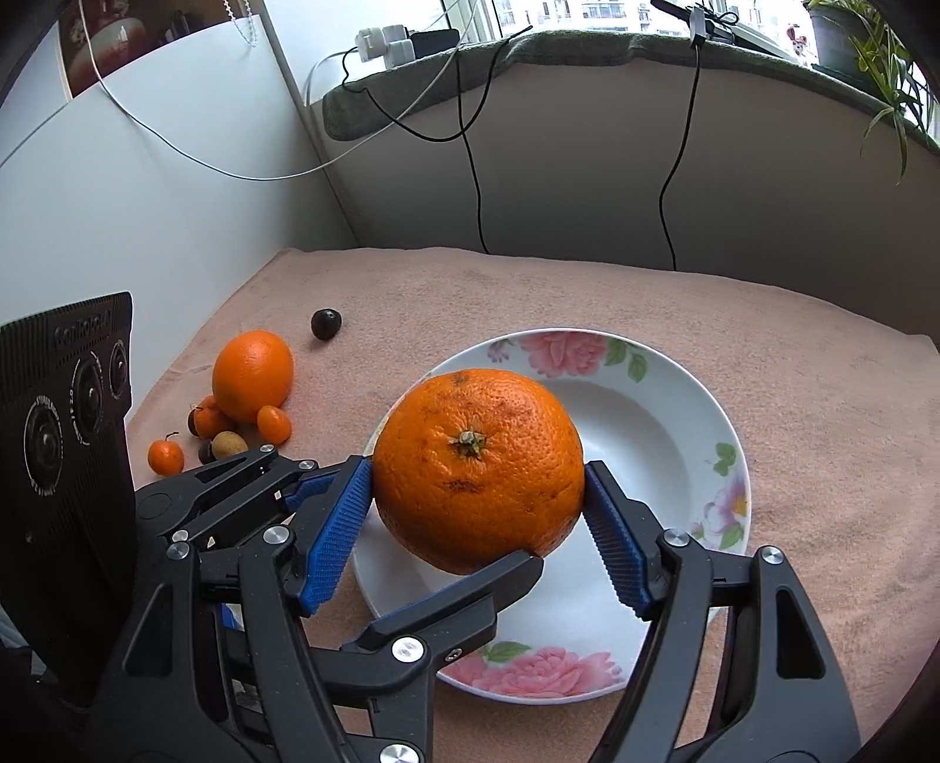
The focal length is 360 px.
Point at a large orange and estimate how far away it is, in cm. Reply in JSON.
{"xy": [477, 459], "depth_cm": 9.6}
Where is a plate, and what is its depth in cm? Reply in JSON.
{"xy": [566, 642], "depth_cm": 10.8}
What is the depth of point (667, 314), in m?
0.22
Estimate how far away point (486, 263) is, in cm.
30.8
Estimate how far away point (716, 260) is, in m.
0.33
